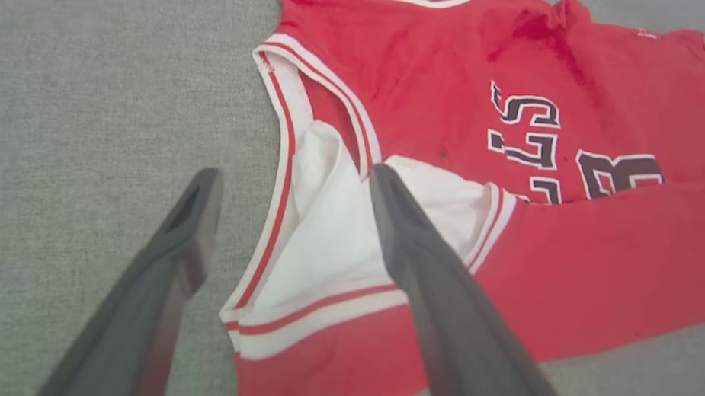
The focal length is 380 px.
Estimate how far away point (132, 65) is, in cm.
21.0
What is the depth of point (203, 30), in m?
0.232
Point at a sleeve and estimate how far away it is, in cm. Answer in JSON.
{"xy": [616, 269], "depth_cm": 22.4}
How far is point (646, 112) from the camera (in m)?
0.289
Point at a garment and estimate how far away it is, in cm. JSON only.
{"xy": [602, 193], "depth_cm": 24.2}
